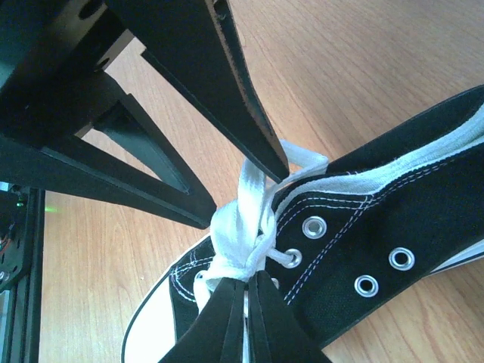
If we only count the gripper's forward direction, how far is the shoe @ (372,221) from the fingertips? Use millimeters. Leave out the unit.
31
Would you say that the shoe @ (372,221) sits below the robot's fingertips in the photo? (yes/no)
no
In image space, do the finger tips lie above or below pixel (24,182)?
below
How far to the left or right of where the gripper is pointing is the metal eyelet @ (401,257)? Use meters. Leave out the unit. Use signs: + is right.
0.060
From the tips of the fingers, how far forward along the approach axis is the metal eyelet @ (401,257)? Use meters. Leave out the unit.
0.020
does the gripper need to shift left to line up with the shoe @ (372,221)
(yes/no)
no
